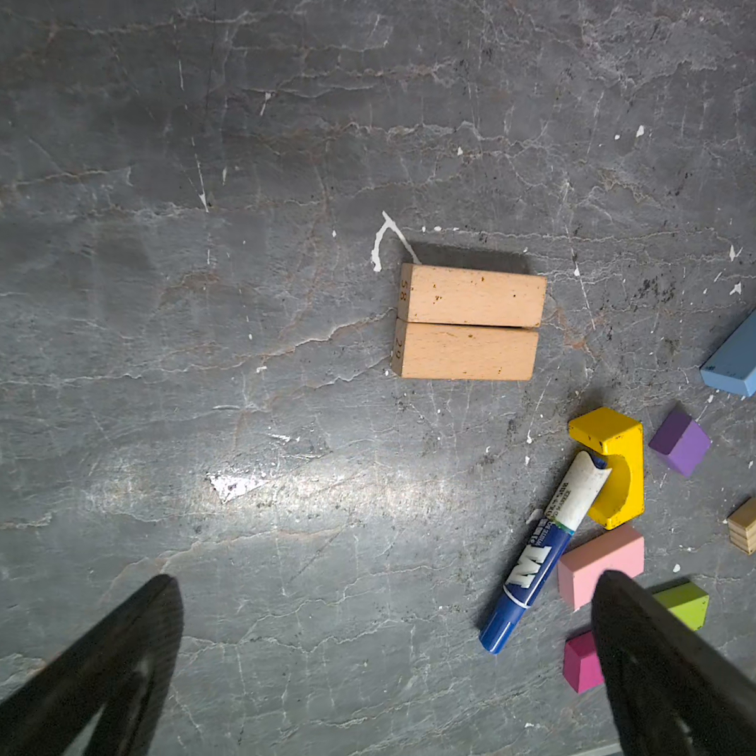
**If the jaws kept going straight ahead, would they pass within 1.5 inches of the wide tan wooden block at (437, 351)?**
yep

**fingertips to the lime-green block at (686, 597) under 6.8 inches?**
nope

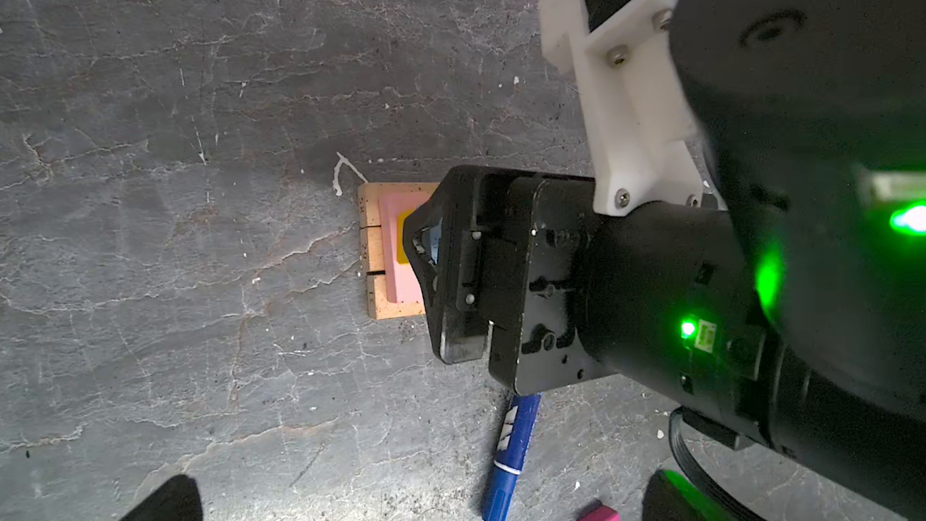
**fingertips to the blue-and-white marker pen at (517, 427) under 3.8 inches?**
nope

